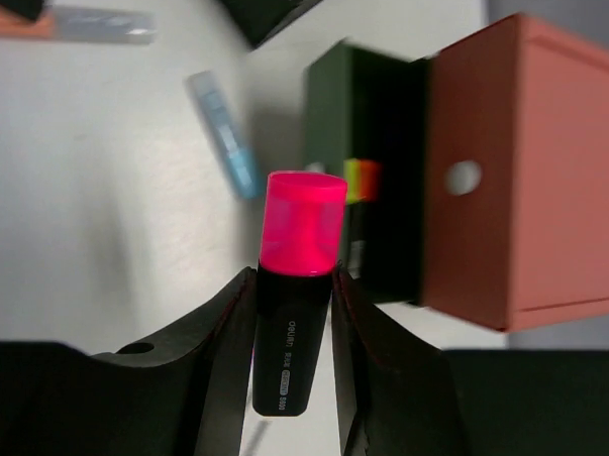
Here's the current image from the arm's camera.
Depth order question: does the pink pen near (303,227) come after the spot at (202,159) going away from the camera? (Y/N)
N
